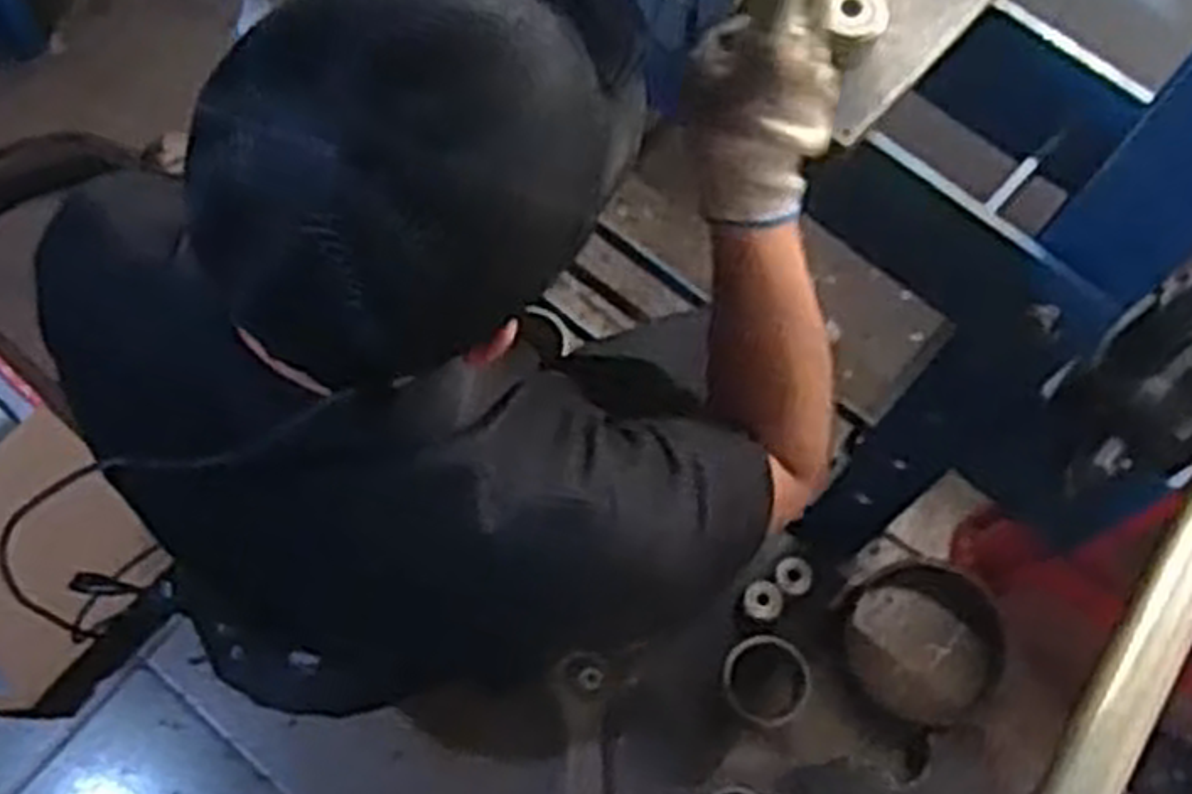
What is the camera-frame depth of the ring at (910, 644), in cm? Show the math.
Edges: (833, 641), (1007, 641)
True span across the view ≈ 17.9 cm
Span in the image = 1007 - 833 = 174 px
Focal length ≈ 1310 px
Depth = focal length * true span / span in the image = 1310 * 17.9 / 174 = 134.8 cm
